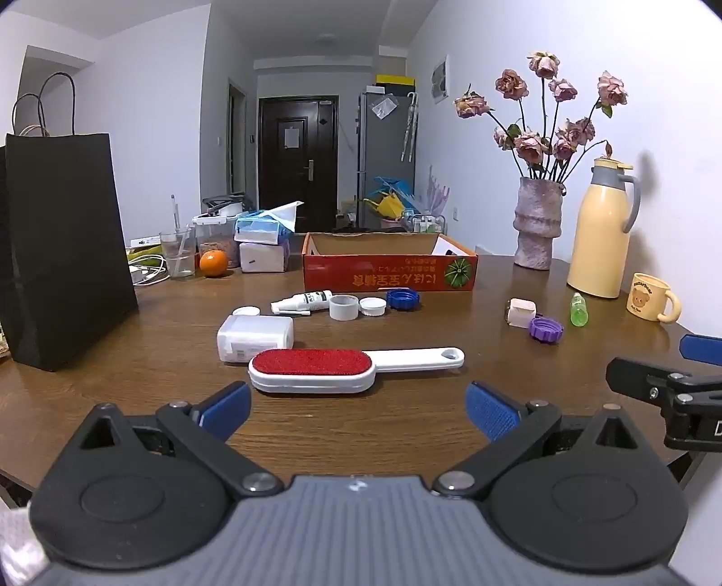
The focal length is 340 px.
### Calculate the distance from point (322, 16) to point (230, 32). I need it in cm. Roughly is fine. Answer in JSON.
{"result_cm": 98}

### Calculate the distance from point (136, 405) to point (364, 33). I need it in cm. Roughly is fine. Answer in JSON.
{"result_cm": 373}

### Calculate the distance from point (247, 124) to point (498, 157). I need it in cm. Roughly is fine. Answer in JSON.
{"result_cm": 398}

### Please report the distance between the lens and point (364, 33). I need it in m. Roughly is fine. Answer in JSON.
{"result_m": 2.67}

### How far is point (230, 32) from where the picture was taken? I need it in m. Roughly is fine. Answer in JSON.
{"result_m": 2.42}

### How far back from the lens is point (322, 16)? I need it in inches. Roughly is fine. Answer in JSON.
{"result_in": 90}

